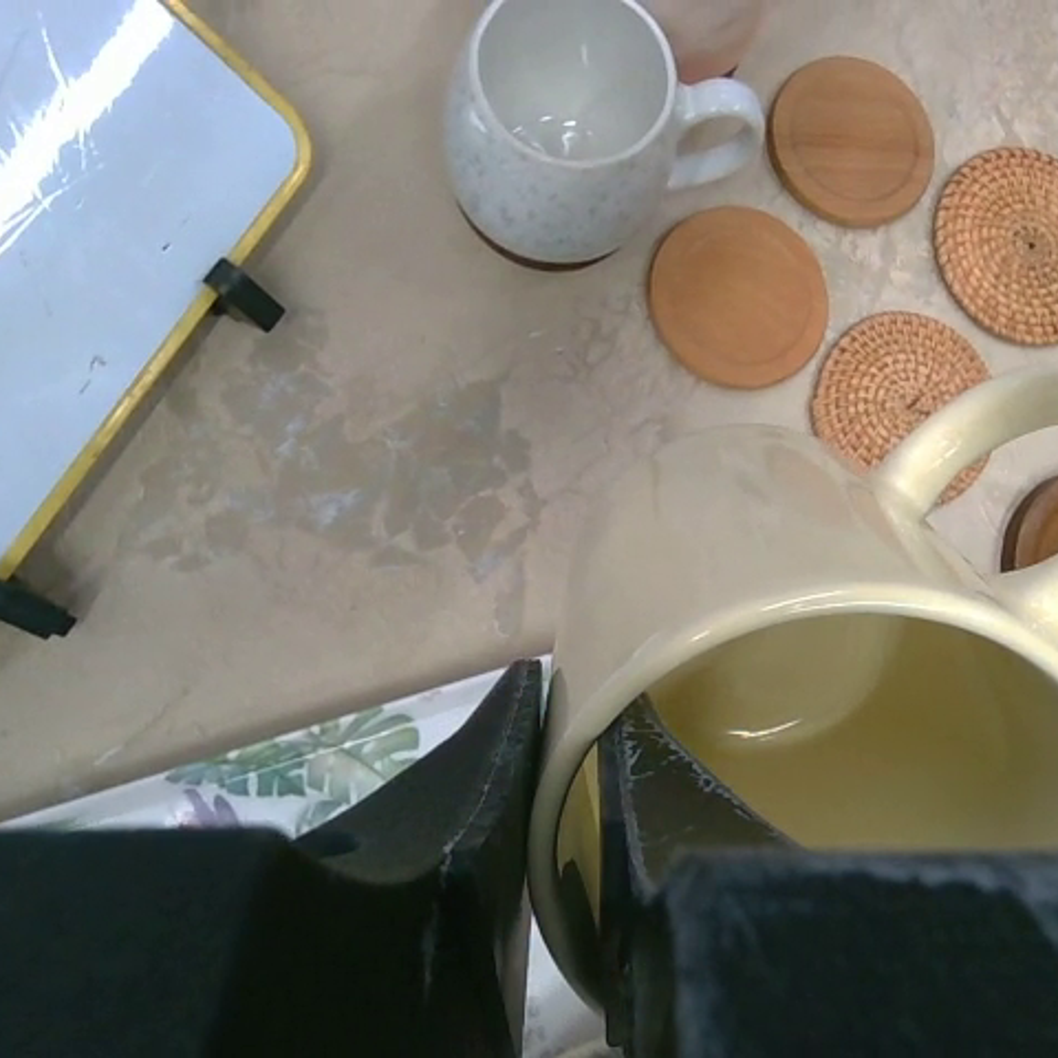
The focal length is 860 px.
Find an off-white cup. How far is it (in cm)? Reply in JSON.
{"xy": [569, 111], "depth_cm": 38.4}
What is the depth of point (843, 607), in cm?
10.2
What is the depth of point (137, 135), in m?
0.320
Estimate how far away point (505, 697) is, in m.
0.122
